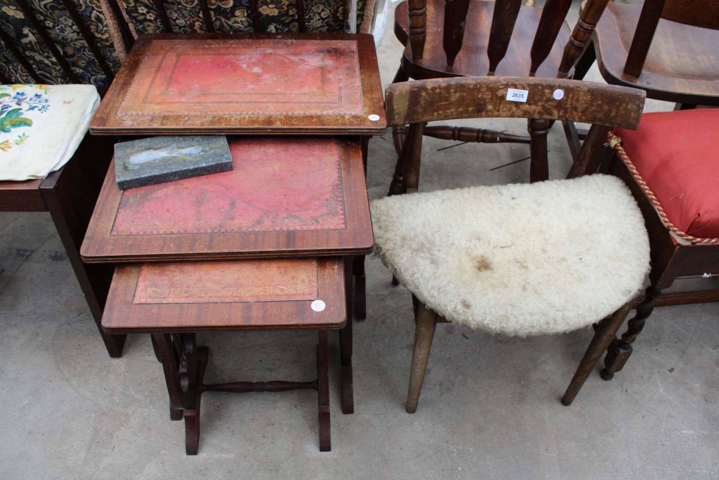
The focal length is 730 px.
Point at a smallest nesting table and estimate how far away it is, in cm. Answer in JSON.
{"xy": [231, 311], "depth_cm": 111.0}
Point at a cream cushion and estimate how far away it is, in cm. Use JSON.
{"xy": [518, 252], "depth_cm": 131.0}
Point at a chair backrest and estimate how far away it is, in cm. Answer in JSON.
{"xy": [501, 104], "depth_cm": 136.8}
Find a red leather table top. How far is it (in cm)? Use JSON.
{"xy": [245, 86], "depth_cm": 138.1}
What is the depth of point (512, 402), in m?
1.554
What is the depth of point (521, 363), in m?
1.631
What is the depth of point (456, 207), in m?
1.376
